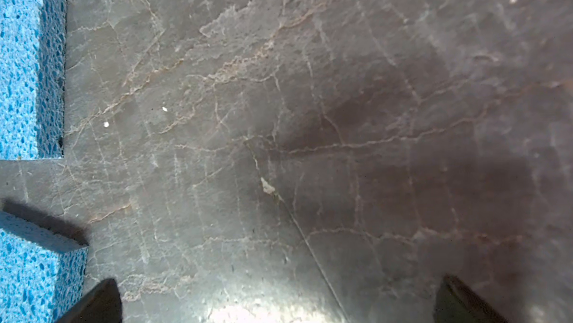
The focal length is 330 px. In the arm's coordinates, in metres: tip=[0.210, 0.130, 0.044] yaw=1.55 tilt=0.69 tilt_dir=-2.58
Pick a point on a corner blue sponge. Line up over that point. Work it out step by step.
Corner blue sponge: at (21, 281)
Going straight down, the gripper lands at: (306, 262)
Error right in the image ≈ -0.144 m
Error up in the image ≈ -0.021 m
Image right, in the arm's axes = (cos(yaw), sin(yaw)) = (cos(1.55), sin(1.55)) = (0.021, 1.000)
Image up, in the arm's axes = (-sin(yaw), cos(yaw)) = (-1.000, 0.021)
Move = error right * image right + error up * image up = -0.144 * (0.021, 1.000) + (-0.021) * (-1.000, 0.021) = (0.018, -0.144) m
Target = tip + move = (0.210, 0.130) + (0.018, -0.144) = (0.228, -0.014) m
Length of the move = sqrt(0.018^2 + (-0.144)^2) = 0.145 m
Lined up before moving (within 0.02 m)? 0.145 >= 0.02, so no
